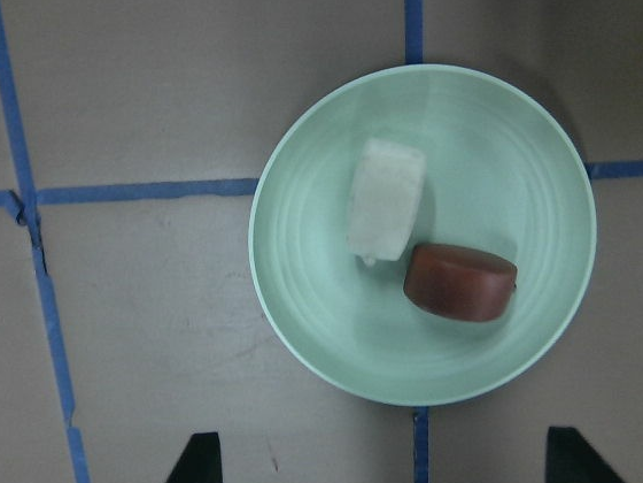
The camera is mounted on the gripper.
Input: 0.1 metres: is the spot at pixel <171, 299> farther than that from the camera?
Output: yes
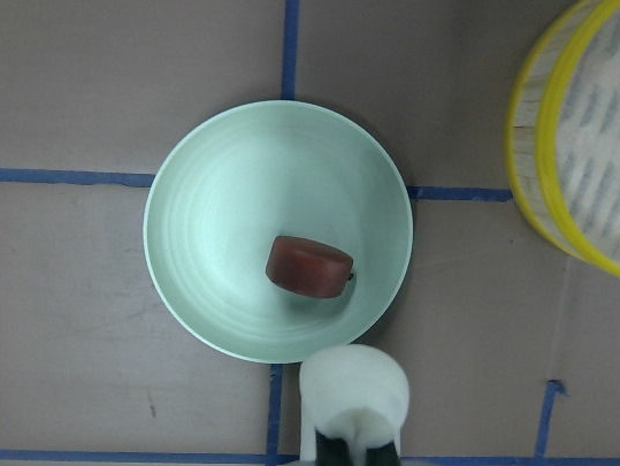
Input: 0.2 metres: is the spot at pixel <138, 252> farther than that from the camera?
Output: yes
